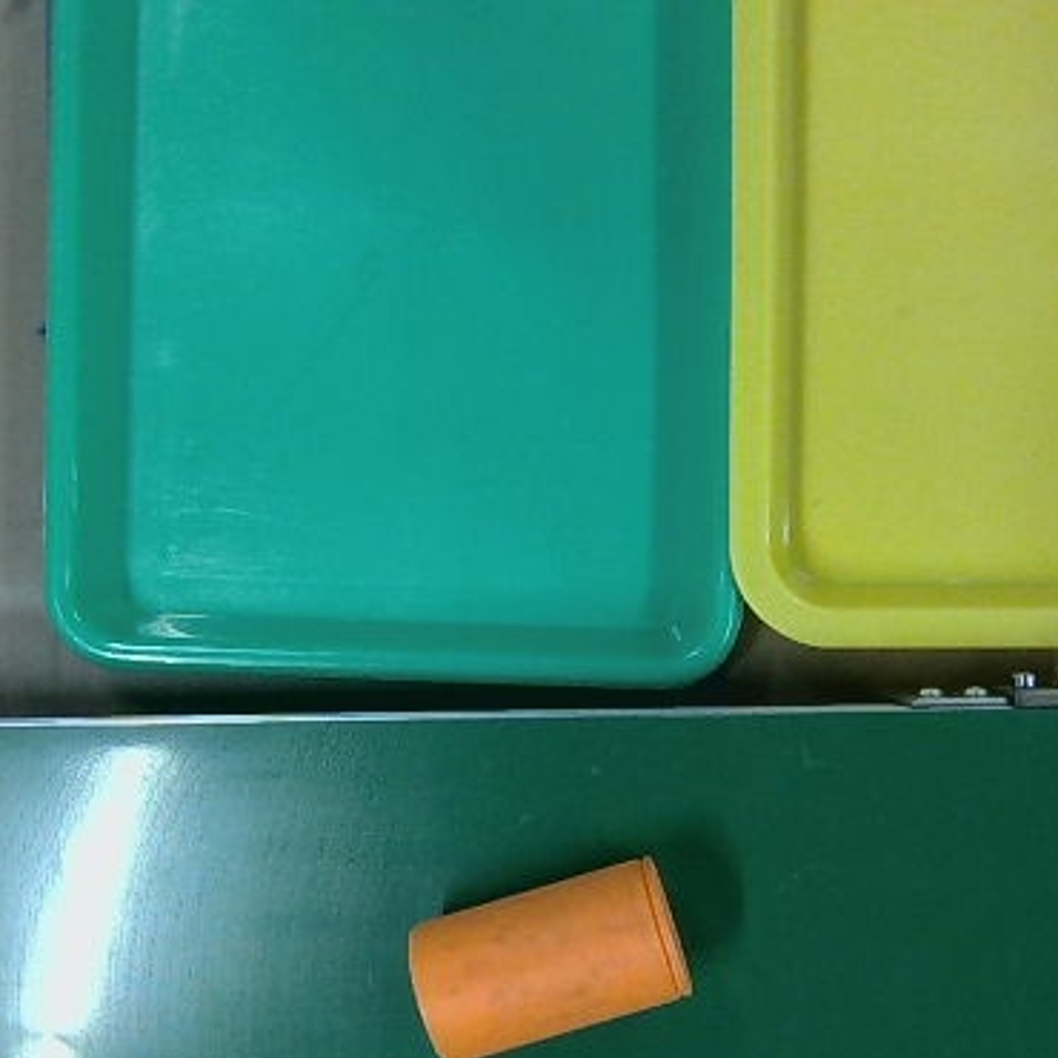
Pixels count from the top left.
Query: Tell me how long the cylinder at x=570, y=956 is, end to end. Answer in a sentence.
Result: Tip to tip, the cylinder at x=570, y=956 measures about 85 mm.
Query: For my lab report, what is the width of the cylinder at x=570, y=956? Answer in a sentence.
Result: Width-wise, the cylinder at x=570, y=956 comes in at 46 mm.
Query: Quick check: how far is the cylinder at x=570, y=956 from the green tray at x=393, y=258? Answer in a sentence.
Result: A straight line from the cylinder at x=570, y=956 to the green tray at x=393, y=258 would be 267 mm long.
